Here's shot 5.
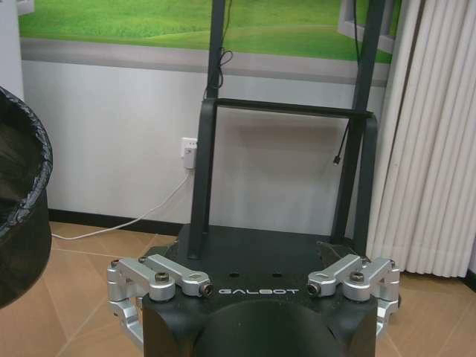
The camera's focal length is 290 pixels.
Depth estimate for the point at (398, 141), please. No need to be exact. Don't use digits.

One hundred centimetres

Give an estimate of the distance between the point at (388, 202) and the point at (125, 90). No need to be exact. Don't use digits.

One hundred ten centimetres

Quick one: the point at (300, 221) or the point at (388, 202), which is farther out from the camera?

The point at (300, 221)

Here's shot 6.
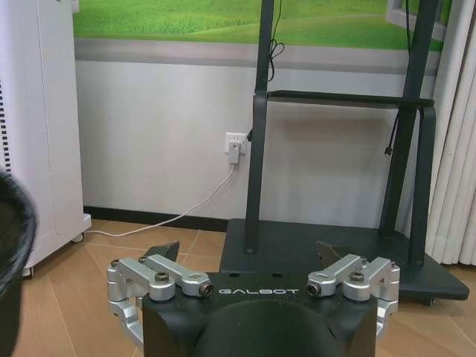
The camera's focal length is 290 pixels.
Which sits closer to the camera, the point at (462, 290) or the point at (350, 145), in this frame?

The point at (462, 290)

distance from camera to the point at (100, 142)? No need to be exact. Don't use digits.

One hundred twenty-six centimetres

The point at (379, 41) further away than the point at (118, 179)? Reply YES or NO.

NO

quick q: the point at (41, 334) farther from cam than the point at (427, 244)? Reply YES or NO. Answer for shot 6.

NO

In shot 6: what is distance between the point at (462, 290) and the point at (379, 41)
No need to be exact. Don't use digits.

Eighty-seven centimetres

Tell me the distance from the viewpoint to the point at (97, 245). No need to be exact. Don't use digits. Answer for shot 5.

One hundred fifteen centimetres

